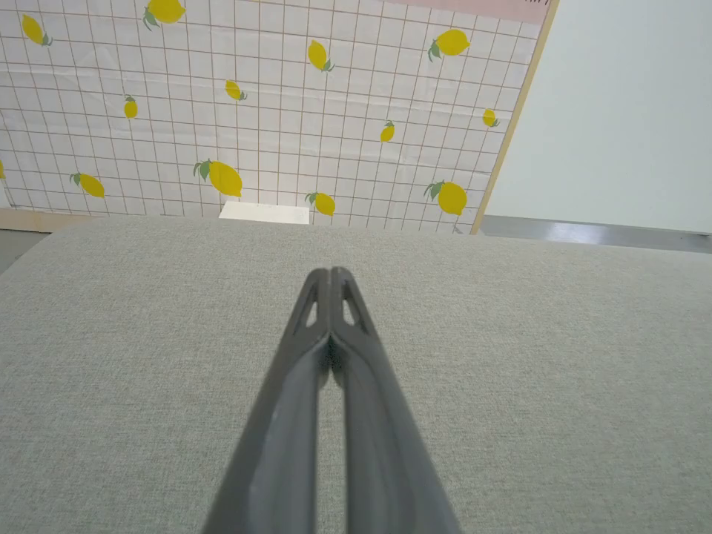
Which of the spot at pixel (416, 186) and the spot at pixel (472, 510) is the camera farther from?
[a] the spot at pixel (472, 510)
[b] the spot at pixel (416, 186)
[b]
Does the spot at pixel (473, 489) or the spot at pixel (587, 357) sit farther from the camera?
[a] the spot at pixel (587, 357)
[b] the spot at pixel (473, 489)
[a]
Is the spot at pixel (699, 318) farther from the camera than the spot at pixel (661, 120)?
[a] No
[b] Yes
[a]
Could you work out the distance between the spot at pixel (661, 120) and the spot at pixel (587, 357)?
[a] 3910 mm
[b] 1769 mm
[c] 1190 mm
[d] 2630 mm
[c]
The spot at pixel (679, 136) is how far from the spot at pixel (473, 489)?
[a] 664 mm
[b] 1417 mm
[b]
